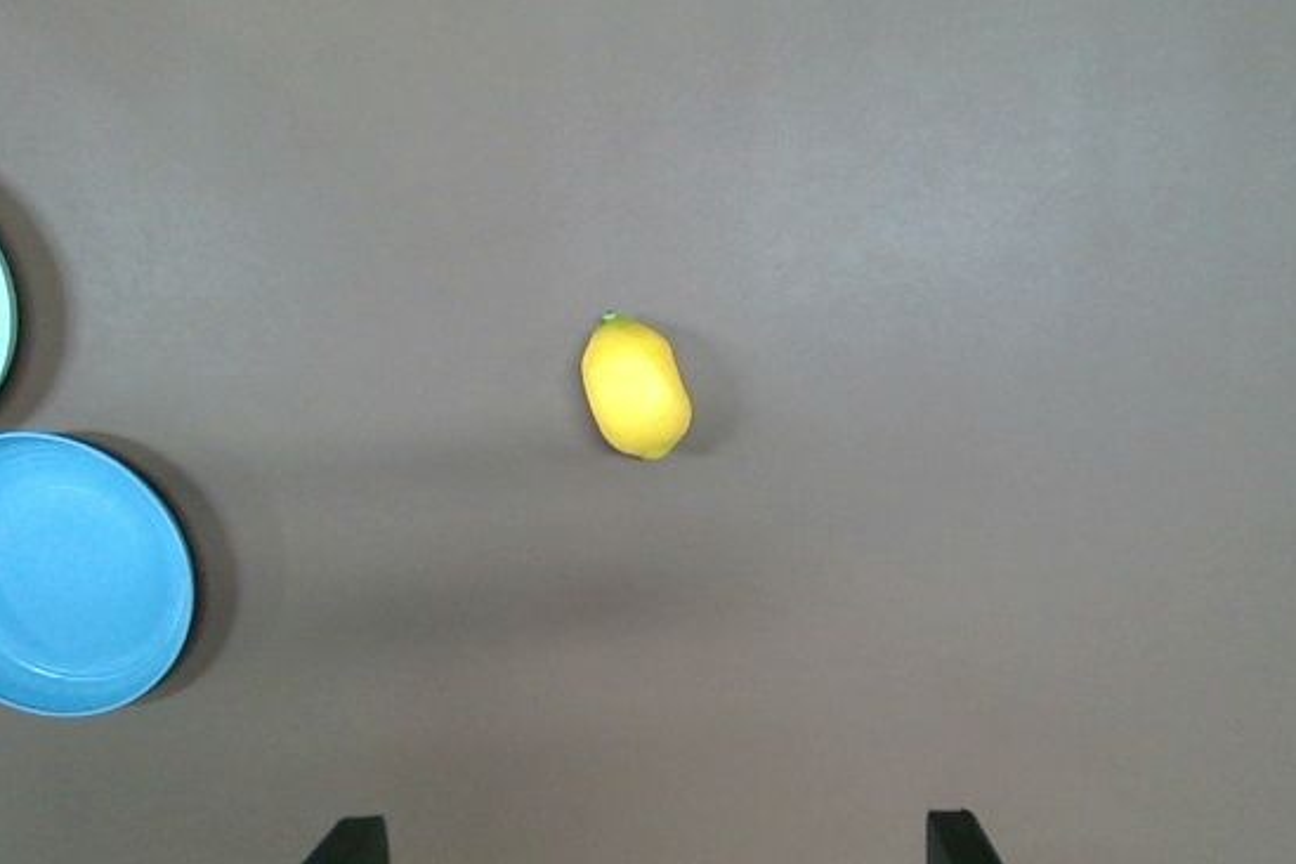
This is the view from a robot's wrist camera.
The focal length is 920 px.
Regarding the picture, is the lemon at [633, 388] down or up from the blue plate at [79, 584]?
up
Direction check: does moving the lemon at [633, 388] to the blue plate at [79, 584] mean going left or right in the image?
left
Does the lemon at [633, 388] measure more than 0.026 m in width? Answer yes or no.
Yes
